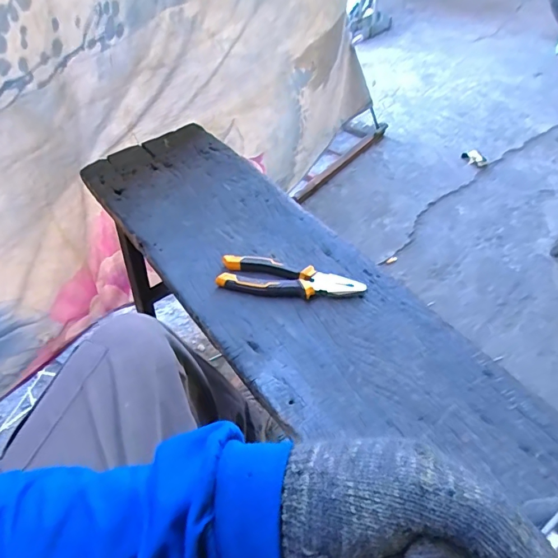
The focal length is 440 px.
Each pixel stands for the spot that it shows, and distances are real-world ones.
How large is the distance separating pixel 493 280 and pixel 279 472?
3.429ft

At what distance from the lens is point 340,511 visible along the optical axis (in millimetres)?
193

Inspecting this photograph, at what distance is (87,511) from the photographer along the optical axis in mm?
231

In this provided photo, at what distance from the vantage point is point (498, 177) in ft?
4.49

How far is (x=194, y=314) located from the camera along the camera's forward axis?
58.8cm

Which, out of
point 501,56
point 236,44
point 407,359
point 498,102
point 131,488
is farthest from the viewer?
point 501,56

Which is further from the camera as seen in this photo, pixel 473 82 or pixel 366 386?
pixel 473 82

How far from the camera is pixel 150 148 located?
0.87 meters

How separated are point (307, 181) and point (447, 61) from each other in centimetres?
100.0

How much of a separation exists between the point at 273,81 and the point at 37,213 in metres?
0.59

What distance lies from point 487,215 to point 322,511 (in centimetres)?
124.6

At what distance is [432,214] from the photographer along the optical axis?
1.27 m

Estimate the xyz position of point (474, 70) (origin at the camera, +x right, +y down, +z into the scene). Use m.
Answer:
(0.788, -0.840, 1.771)

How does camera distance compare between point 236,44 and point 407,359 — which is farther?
point 236,44

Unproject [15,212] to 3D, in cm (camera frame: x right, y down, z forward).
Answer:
(-38.9, -9.9, 64.9)

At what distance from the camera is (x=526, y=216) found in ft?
4.07

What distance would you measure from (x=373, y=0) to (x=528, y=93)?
2.738 feet

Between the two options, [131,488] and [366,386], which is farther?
[366,386]

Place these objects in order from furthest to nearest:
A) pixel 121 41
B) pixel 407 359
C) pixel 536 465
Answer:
pixel 121 41
pixel 407 359
pixel 536 465

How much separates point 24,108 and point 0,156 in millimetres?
69

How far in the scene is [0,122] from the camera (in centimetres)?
53.3

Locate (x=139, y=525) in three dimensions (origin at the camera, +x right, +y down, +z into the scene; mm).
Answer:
(-71, 125, 222)

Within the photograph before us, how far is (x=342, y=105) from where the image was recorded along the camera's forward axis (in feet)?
4.62
